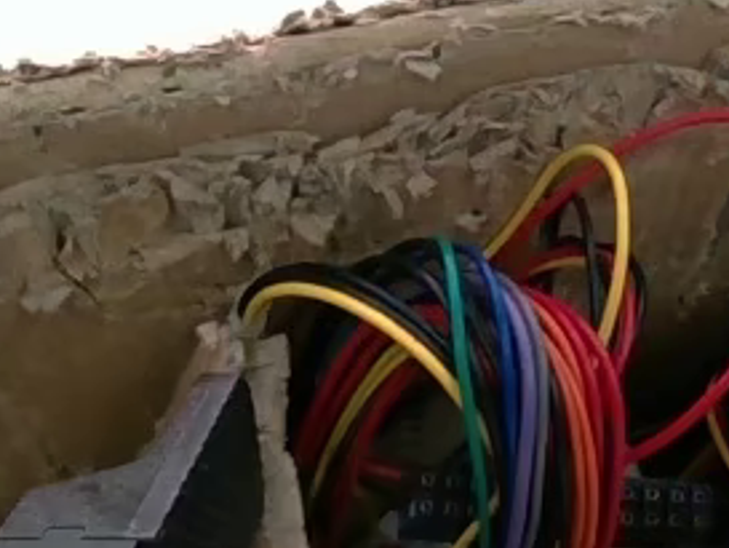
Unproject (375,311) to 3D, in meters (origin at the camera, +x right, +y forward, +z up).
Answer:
(0.002, 0.171, -0.006)

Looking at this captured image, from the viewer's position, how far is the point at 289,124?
0.163 m

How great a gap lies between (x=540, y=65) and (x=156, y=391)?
0.083m

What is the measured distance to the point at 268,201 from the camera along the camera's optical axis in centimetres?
17.1

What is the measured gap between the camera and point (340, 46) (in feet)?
0.524

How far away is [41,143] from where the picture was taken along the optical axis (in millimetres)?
155

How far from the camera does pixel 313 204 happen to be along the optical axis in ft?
0.571

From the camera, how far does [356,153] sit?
16.9 cm

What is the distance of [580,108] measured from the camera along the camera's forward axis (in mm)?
172

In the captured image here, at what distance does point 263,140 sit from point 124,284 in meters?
0.031

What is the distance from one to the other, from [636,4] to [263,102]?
0.054 m

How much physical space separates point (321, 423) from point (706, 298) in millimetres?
86

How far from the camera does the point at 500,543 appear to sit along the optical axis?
0.170 metres

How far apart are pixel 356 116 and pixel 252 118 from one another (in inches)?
0.56

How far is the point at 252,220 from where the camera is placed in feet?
0.567

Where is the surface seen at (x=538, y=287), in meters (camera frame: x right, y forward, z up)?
(0.029, 0.192, -0.002)

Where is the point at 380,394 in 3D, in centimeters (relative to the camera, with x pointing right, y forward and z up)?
(0.3, 18.0, -1.8)
